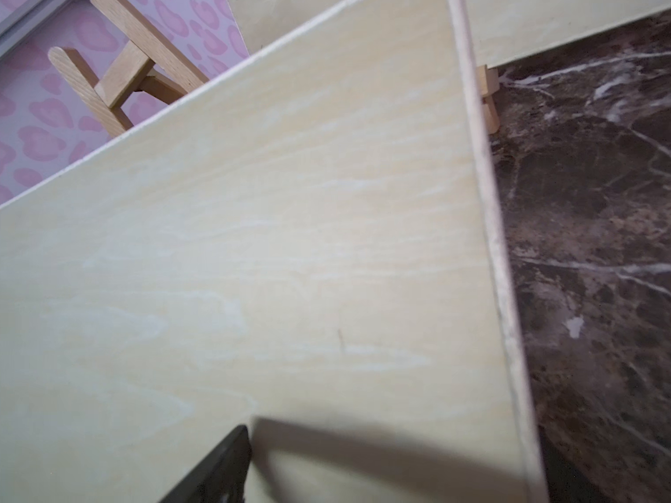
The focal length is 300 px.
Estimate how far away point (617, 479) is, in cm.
12.8
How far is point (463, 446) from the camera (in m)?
0.067
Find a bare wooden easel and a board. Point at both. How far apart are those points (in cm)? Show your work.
Bare wooden easel: at (104, 93), depth ≈ 26.6 cm
Board: at (256, 269), depth ≈ 8.3 cm
Gap in the image plane ≈ 25.0 cm
Depth gap = 26.6 - 8.3 = 18.3 cm
Distance = √(gap in the image plane² + depth gap²) = √(25.0² + 18.3²) = 31.0 cm
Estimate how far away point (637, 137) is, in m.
0.192
